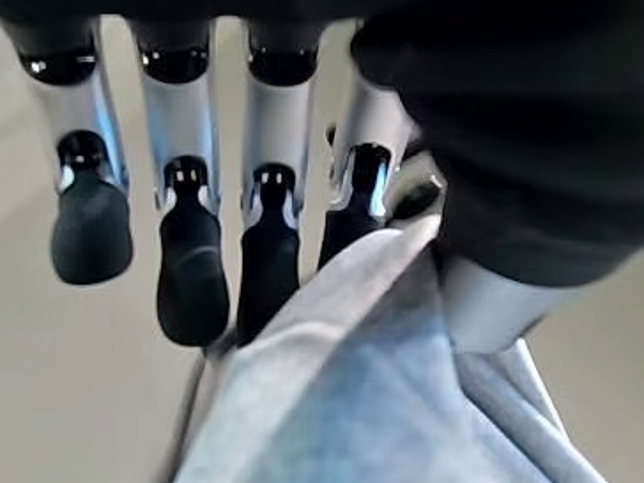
Prompt: Which one is deeper in the image, the spot at x=529, y=80 or the spot at x=581, y=269?
Response: The spot at x=581, y=269

Prompt: camera to the spot at x=71, y=124 distance pls
Response: 0.11 m

Prompt: Find the distance between the spot at x=554, y=188 and the camera.
Response: 0.07 m

Prompt: Checking: how far is the spot at x=292, y=388 from my camera right now?
Response: 0.07 m

